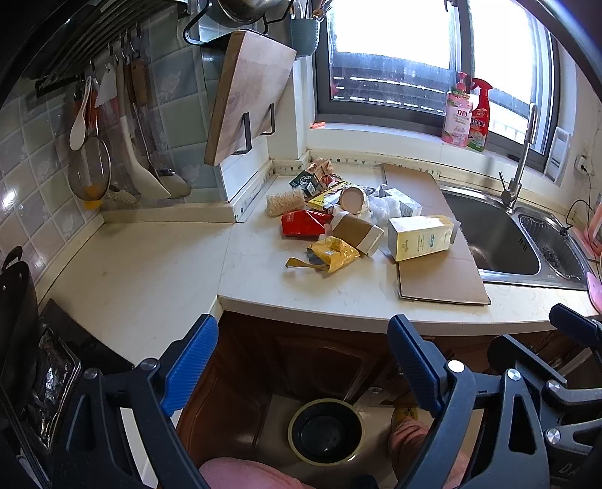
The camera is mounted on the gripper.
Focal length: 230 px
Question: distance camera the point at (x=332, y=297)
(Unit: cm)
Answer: It's about 31.9 cm away.

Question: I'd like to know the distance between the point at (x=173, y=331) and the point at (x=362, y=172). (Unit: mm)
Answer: That's roughly 624 mm.

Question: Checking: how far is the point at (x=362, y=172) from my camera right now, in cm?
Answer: That's 64.2 cm.

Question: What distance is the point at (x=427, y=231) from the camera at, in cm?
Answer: Roughly 32.8 cm from the viewpoint.

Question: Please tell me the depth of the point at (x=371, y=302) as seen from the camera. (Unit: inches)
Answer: It's 12.1 in away.

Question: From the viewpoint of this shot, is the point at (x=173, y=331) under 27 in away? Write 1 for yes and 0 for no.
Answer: 1

